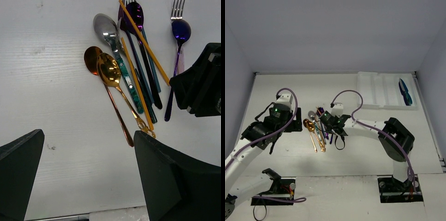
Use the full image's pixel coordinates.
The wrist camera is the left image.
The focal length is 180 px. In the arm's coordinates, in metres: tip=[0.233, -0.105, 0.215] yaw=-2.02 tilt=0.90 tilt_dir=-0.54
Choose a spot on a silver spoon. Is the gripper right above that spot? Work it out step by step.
Silver spoon: pixel (106, 30)
Spot straight below the gripper: (80, 123)
Offset right in the picture ≈ 0.046 m
Offset up in the picture ≈ 0.178 m
Picture right, in the arm's axes = (cos(yaw), sin(yaw)) = (cos(-2.02), sin(-2.02)) = (-0.434, -0.901)
Picture up, in the arm's axes = (-sin(yaw), cos(yaw)) = (0.901, -0.434)
Move = offset right × picture right + offset up × picture up = 0.046 × (-0.434, -0.901) + 0.178 × (0.901, -0.434) = (0.140, -0.119) m
New position = tip + move = (0.233, -0.105) + (0.140, -0.119) = (0.373, -0.224) m
Distance to move = √(0.140² + (-0.119)²) = 0.184 m
Lined up (within 0.02 m)? 0.184 ≥ 0.02, so no
